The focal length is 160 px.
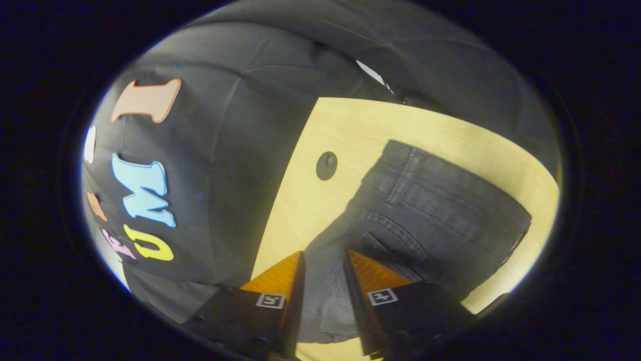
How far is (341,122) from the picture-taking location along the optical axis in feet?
0.994

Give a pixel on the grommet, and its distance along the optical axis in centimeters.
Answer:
(326,165), 31.8 centimeters

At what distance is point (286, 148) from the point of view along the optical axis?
23.73 inches

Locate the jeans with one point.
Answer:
[430, 211]

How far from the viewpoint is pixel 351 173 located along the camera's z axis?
0.264m

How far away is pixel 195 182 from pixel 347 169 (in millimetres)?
525

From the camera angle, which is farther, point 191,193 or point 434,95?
point 191,193

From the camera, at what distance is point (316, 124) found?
0.372m

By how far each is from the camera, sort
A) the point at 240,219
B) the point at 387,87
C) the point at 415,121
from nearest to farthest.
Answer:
1. the point at 415,121
2. the point at 387,87
3. the point at 240,219

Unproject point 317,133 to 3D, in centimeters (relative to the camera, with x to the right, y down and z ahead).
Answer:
(0.2, -16.7, 36.0)

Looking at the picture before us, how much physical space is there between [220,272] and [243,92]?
3.604ft

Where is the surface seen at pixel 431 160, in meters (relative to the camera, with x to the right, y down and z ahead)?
(0.131, -0.046, 0.151)

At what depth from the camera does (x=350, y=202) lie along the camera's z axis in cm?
25.5

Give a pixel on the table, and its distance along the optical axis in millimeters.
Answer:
(351, 125), 280 millimeters

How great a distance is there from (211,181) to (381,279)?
609 millimetres

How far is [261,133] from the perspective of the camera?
509mm

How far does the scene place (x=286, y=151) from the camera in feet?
2.005

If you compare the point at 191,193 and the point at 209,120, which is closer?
the point at 209,120

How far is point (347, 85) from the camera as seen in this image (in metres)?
0.489

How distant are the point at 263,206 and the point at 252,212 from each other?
0.198ft
